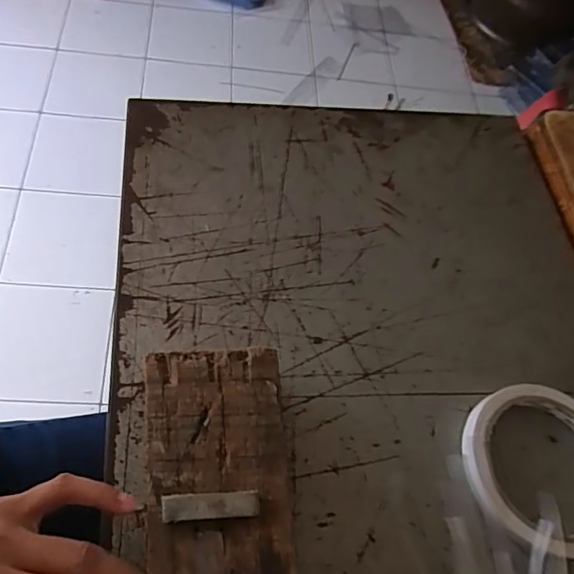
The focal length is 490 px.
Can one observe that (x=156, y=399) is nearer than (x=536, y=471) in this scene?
Yes

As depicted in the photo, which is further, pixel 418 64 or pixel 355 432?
pixel 418 64

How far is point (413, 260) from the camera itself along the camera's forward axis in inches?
14.99

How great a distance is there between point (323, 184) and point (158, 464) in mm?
254

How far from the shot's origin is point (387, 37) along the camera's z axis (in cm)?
195.1

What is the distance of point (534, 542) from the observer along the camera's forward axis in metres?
0.292

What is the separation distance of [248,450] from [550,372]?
0.231m

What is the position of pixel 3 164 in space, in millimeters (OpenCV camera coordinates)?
(-965, -418, 1534)

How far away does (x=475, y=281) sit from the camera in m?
0.387

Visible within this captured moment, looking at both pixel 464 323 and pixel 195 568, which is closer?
pixel 195 568

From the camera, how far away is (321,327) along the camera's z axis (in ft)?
1.103

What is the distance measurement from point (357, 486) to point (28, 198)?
1.319 meters

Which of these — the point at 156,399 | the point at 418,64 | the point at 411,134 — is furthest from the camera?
the point at 418,64

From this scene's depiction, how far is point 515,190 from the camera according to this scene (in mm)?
440

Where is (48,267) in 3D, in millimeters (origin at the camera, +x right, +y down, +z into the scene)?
(-643, -55, 1233)

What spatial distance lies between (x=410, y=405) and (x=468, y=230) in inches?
6.22

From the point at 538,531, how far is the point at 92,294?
116.0 cm

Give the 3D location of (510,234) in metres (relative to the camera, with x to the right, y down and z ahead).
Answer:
(0.172, -0.043, 0.415)

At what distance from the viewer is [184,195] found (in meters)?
0.365

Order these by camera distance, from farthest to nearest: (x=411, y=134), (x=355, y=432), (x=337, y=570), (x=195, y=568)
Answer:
(x=411, y=134)
(x=355, y=432)
(x=337, y=570)
(x=195, y=568)

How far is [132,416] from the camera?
0.284 m

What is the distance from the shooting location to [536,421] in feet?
1.117

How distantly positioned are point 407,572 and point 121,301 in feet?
0.756
